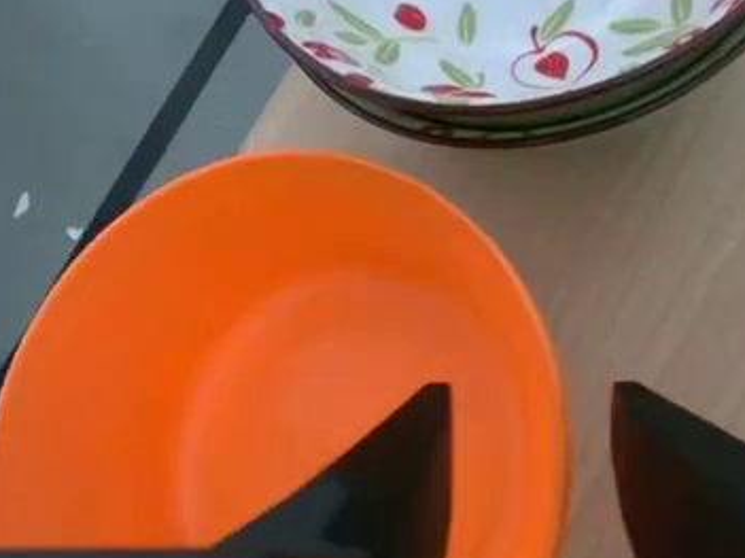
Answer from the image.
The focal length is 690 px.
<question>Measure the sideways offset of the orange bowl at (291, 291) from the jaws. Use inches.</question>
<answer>2.2 inches left</answer>
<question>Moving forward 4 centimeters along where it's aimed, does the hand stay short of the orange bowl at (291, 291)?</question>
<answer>yes</answer>
